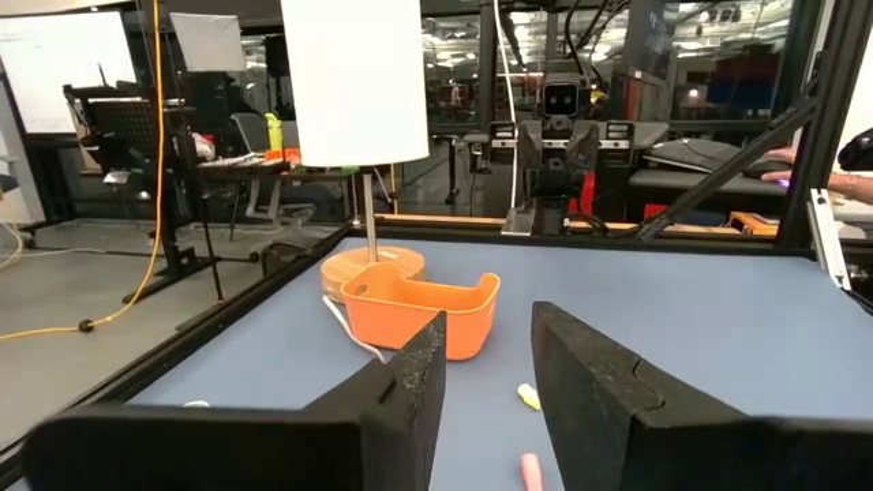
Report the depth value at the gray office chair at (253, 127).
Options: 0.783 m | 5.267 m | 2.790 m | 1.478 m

2.790 m

